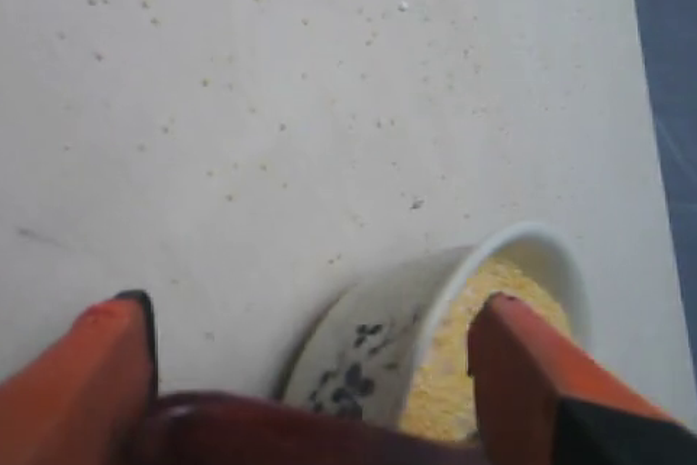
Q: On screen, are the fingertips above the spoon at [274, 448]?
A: Yes.
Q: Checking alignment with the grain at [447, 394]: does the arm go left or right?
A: My answer: right.
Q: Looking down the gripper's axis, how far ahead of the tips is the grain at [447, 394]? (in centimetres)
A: 3.9 cm in the pointing direction.
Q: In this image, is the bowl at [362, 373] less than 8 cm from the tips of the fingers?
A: yes
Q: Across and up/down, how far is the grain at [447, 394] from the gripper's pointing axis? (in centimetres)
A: Move 3.0 cm right and 4.3 cm down.
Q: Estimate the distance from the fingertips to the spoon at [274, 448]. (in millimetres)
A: Something like 21 mm.
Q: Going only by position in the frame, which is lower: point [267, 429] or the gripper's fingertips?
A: Point [267, 429] is lower in the frame.
